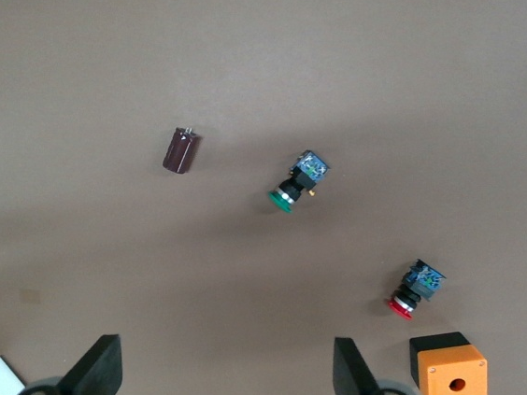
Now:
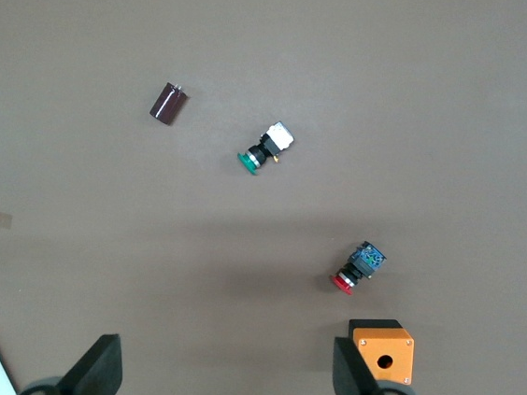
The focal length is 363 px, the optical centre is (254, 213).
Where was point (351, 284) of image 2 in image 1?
[410, 309]
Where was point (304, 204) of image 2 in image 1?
[347, 231]
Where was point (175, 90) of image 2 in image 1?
[185, 136]
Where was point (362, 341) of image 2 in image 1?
[430, 368]
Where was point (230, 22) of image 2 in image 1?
[234, 44]
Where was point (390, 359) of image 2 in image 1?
[462, 381]
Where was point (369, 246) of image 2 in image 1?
[425, 266]
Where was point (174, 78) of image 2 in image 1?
[182, 119]
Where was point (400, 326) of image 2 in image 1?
[468, 342]
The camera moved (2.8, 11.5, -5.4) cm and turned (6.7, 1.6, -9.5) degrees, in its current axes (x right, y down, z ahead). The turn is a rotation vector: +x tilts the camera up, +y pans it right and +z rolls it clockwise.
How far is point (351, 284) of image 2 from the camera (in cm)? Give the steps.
Match in image 1: (410, 309)
Lens distortion: small
Corrected for the turn = (410, 309) rotated by (-6.7, -1.6, 9.5) degrees = (383, 379)
Disparity in y = 379 − 284 = 95 px
Pixels from centre = 379 − 213 = 166 px
Depth = (focal length × move down − pixels from centre × move ahead) ÷ disparity = (363 × 11.5 − 166 × (-5.4)) ÷ 95 = (4174.5 − (-896.4)) ÷ 95 = 5070.9 ÷ 95 = 53.4 cm
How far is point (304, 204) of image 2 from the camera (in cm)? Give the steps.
Match in image 1: (347, 231)
Lens distortion: small
Corrected for the turn = (347, 231) rotated by (-6.7, -1.6, 9.5) degrees = (330, 288)
Disparity in y = 288 − 204 = 84 px
Pixels from centre = 288 − 213 = 75 px
Depth = (focal length × move down − pixels from centre × move ahead) ÷ disparity = (363 × 11.5 − 75 × (-5.4)) ÷ 84 = (4174.5 − (-405)) ÷ 84 = 4579.5 ÷ 84 = 54.5 cm
